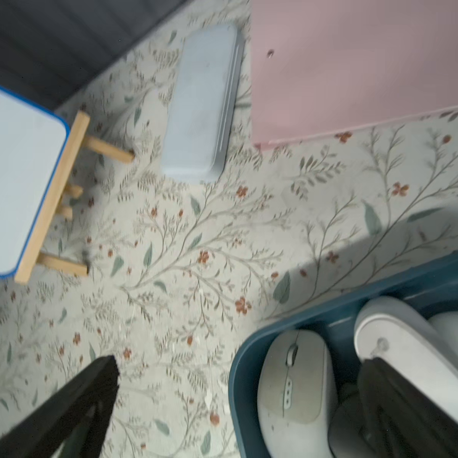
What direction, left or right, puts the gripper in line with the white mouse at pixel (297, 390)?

Right

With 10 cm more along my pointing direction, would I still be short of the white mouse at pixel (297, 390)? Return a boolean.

False

